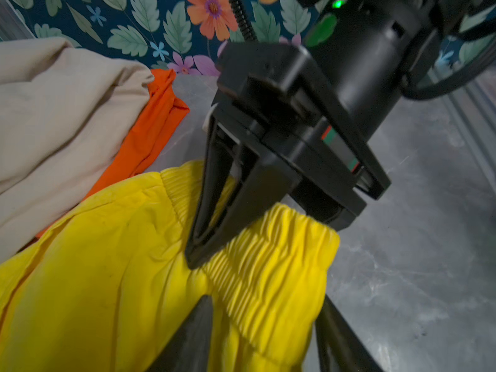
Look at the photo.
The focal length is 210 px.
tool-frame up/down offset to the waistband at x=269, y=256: 2cm up
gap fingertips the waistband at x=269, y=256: 2cm
